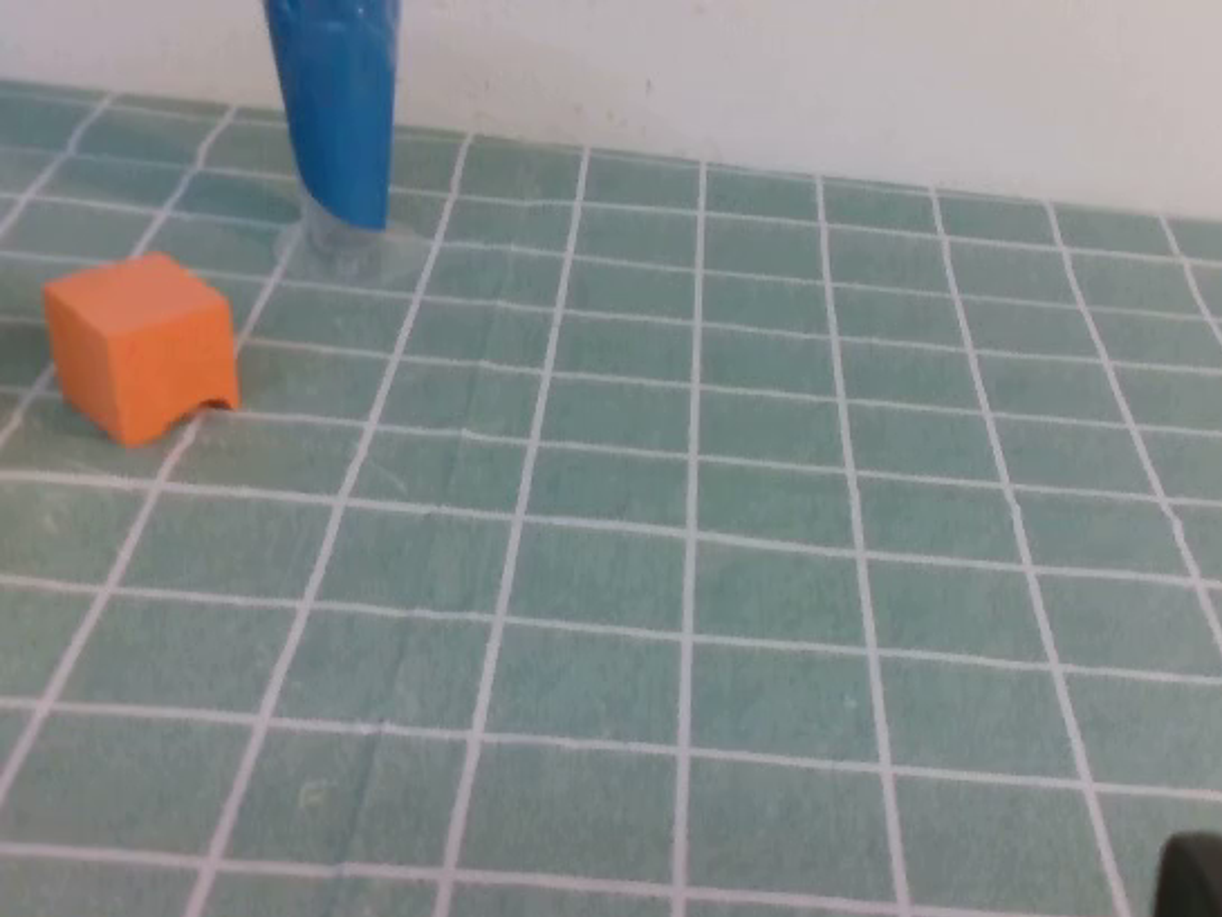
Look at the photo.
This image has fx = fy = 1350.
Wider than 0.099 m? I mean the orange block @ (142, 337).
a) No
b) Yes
a)
